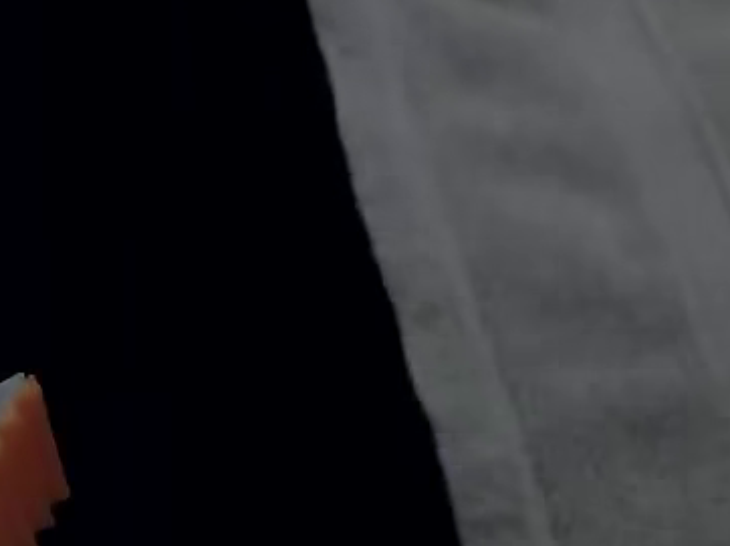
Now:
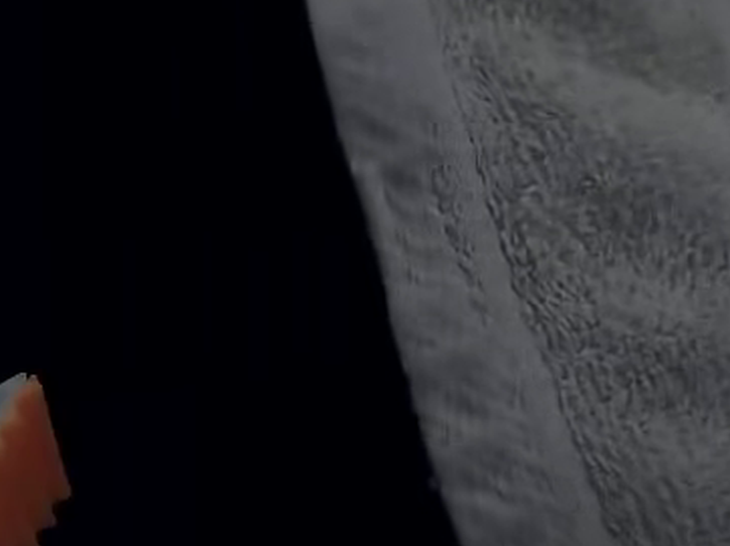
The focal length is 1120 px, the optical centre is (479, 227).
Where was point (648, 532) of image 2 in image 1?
[481, 248]
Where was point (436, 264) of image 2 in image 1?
[366, 101]
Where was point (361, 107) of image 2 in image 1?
[328, 19]
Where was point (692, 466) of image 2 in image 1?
[512, 215]
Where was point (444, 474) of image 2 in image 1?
[362, 210]
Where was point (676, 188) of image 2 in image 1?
[514, 64]
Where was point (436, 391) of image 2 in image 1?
[361, 166]
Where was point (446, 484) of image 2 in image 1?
[363, 215]
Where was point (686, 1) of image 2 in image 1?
out of view
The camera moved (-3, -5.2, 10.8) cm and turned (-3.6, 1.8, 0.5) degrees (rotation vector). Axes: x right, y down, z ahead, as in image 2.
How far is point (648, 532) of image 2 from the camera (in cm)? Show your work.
In image 1: (481, 248)
Lens distortion: too large to triangulate
Estimated depth ≈ 14.4 cm
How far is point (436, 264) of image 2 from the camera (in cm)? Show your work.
In image 1: (366, 101)
Lens distortion: small
Corrected for the turn = (366, 101) rotated by (3.6, -1.8, -0.5) degrees = (328, 30)
Disparity in y = 30 − 264 = -234 px
Pixels from centre = 30 − 227 = -197 px
Depth = (focal length × move down − pixels from centre × move ahead) ÷ disparity = (1120 × (-5.2) − (-197) × 10.8) ÷ (-234) = (-5824 − (-2127.6)) ÷ (-234) = -3696.4 ÷ (-234) = 15.8 cm
